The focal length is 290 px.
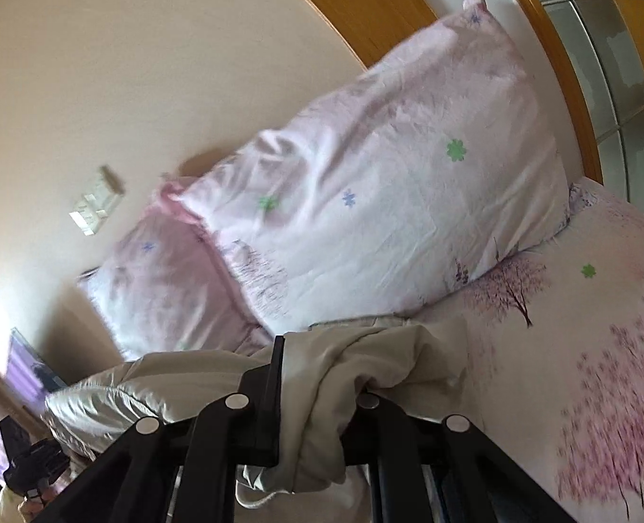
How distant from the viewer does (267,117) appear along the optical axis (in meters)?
0.414

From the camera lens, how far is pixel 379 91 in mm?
241

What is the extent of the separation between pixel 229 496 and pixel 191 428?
2.8cm

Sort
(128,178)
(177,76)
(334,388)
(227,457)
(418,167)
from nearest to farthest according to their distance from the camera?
(227,457), (334,388), (418,167), (177,76), (128,178)

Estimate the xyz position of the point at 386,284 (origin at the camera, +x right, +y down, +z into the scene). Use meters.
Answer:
(0.074, 0.026, 0.334)

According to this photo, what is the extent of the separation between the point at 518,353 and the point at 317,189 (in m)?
0.276

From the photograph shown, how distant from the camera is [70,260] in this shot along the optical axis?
1.874 ft

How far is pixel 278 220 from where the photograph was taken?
13.80 inches

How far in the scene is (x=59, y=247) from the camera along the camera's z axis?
55.3cm

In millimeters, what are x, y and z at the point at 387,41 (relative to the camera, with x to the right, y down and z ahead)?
(99, -315, 326)

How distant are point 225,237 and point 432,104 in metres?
0.317

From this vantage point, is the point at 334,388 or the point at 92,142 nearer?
the point at 334,388

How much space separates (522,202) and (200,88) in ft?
1.598

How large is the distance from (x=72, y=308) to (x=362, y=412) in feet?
3.203

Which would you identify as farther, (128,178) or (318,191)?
(128,178)

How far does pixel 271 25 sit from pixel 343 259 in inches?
14.49

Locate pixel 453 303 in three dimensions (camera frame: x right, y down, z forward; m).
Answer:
(0.169, 0.052, 0.347)

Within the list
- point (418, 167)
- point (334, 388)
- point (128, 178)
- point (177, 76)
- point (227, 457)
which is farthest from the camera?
point (128, 178)

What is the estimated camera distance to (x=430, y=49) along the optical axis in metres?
0.220

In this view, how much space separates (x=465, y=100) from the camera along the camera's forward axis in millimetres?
235

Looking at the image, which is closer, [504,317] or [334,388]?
[334,388]

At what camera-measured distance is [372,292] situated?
1.130ft

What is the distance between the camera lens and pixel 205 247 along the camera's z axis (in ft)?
1.551
